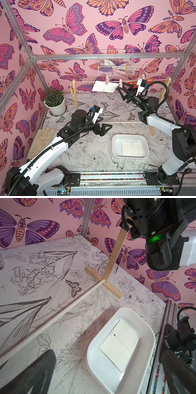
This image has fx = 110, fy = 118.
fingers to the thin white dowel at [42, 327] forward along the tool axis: 177 millimeters.
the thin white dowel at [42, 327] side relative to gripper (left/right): Left.
